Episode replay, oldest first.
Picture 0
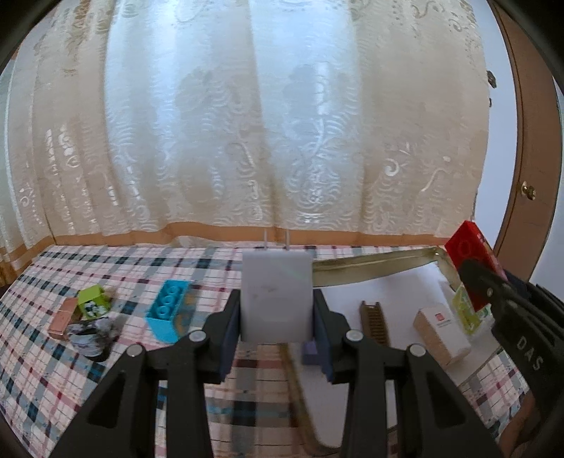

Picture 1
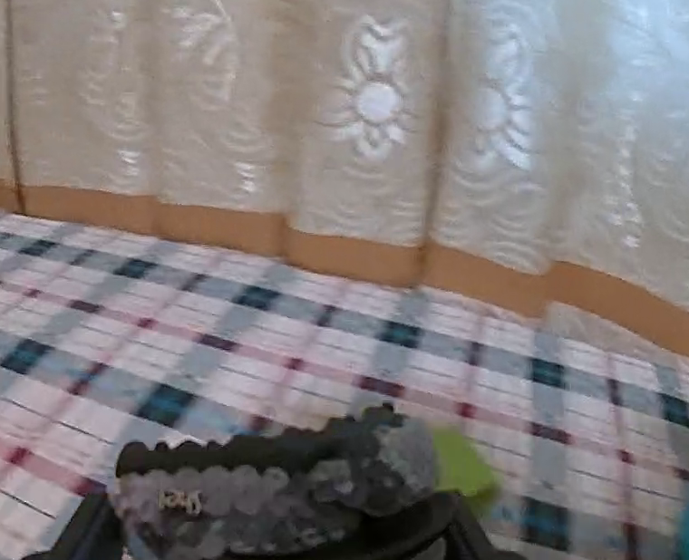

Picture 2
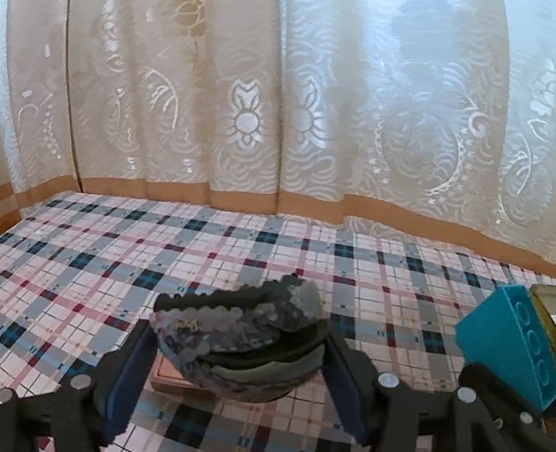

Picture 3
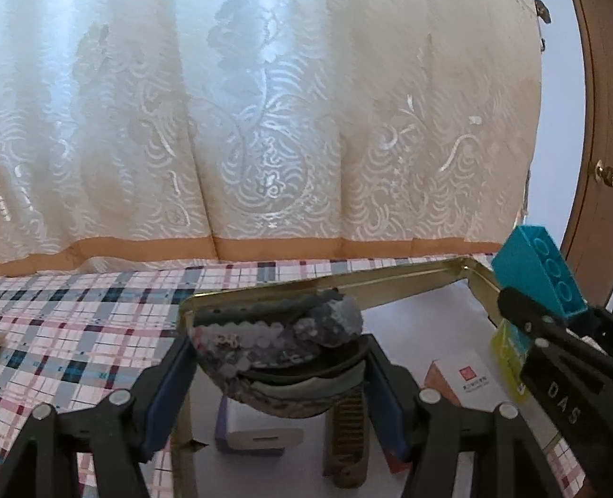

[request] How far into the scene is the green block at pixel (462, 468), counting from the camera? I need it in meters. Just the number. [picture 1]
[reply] 0.176
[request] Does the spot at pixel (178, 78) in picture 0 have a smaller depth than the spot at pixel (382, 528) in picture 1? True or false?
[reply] False
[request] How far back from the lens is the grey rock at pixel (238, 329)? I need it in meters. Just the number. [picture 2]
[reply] 0.095
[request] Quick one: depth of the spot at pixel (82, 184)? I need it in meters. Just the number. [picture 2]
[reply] 0.381
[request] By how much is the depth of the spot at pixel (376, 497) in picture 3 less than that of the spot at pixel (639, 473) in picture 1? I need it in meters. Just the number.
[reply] 0.111
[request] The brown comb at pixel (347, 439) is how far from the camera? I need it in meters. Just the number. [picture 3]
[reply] 0.136
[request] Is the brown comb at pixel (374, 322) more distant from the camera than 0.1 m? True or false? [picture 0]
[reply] True
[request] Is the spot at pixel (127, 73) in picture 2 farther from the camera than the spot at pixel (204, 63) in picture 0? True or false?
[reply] True
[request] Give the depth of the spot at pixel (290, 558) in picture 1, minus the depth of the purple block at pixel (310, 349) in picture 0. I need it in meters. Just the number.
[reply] -0.085
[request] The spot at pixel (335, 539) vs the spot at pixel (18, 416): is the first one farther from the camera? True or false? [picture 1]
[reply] False
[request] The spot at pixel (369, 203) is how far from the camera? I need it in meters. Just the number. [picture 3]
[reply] 0.326
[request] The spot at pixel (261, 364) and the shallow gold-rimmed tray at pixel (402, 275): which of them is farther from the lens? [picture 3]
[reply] shallow gold-rimmed tray at pixel (402, 275)
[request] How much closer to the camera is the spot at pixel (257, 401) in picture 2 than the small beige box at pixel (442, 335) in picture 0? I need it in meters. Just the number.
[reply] 0.073
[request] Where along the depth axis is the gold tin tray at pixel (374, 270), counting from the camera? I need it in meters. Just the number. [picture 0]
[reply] 0.277
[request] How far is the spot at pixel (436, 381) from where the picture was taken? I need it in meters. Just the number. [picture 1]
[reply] 0.268
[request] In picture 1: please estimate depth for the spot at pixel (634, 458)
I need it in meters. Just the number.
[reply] 0.234
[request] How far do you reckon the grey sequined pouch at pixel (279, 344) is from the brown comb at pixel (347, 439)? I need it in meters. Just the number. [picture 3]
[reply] 0.090
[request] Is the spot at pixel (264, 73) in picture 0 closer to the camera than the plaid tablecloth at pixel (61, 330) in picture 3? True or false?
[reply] False
